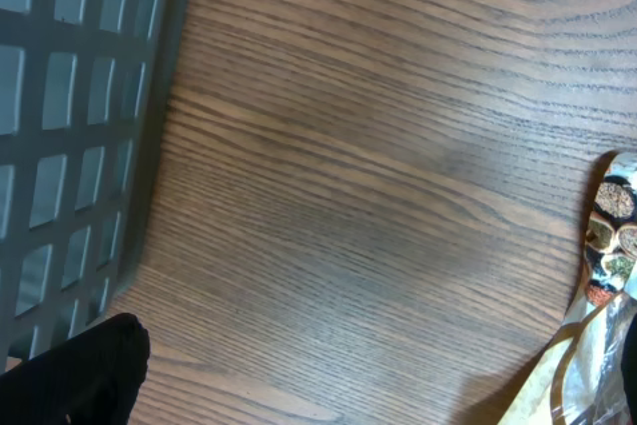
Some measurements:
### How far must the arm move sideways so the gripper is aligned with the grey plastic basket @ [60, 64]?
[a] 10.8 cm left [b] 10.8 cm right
a

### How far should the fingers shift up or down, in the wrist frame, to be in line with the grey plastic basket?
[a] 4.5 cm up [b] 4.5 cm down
a

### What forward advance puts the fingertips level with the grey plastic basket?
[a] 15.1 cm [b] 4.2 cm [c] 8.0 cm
c

